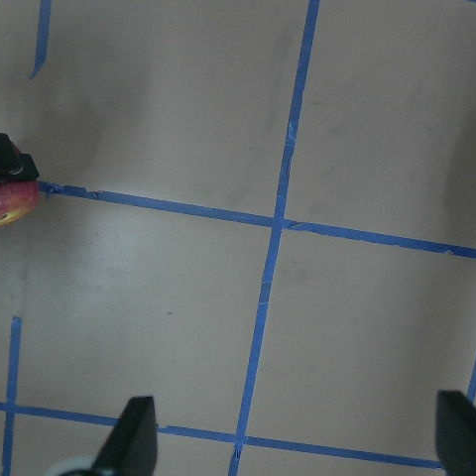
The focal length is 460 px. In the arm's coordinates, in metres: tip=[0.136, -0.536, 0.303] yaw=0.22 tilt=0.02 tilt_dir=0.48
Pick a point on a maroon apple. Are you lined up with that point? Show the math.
Maroon apple: pixel (0, 203)
Going straight down, the gripper lands at: (265, 263)
Error right in the image ~ -0.213 m
Error up in the image ~ 0.067 m
Image right, in the arm's axes = (cos(yaw), sin(yaw)) = (cos(0.22), sin(0.22)) = (0.976, 0.218)
Image up, in the arm's axes = (-sin(yaw), cos(yaw)) = (-0.218, 0.976)
Move = error right * image right + error up * image up = -0.213 * (0.976, 0.218) + 0.067 * (-0.218, 0.976) = (-0.222, 0.019) m
New position = tip + move = (0.136, -0.536) + (-0.222, 0.019) = (-0.086, -0.517) m
Distance to move = sqrt((-0.222)**2 + 0.019**2) = 0.223 m
Lined up (within 0.02 m)? 0.223 >= 0.02, so no
